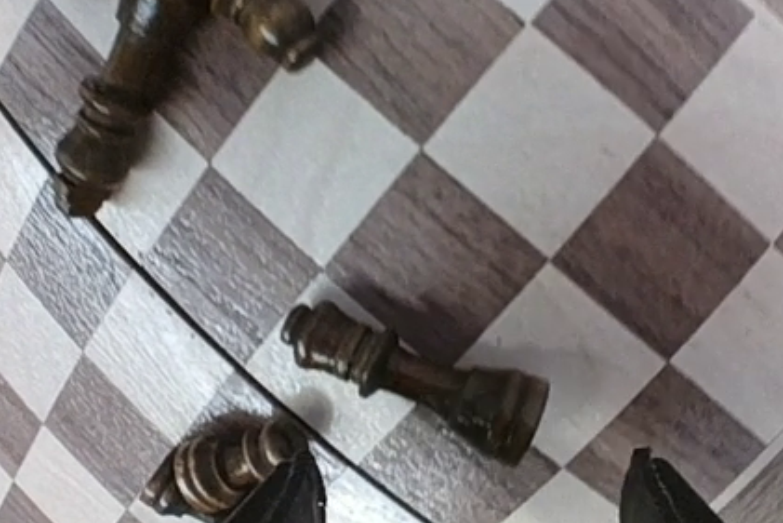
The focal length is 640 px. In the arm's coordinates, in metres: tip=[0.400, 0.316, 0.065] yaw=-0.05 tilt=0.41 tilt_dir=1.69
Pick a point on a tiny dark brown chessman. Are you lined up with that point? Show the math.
Tiny dark brown chessman: at (493, 408)
Going straight down, the gripper lands at: (478, 451)
Gap right in the image ≈ 0.003 m
Gap up in the image ≈ 0.009 m
Image right, in the arm's axes = (cos(yaw), sin(yaw)) = (cos(-0.05), sin(-0.05)) = (0.999, -0.050)
Image up, in the arm's axes = (-sin(yaw), cos(yaw)) = (0.050, 0.999)
Move = gap right × image right + gap up × image up = 0.003 × (0.999, -0.050) + 0.009 × (0.050, 0.999) = (0.003, 0.009) m
Target = tip + move = (0.400, 0.316) + (0.003, 0.009) = (0.403, 0.325) m
Distance to move = √(0.003² + 0.009²) = 0.009 m
Lined up (within 0.02 m)? 0.009 < 0.02, so yes
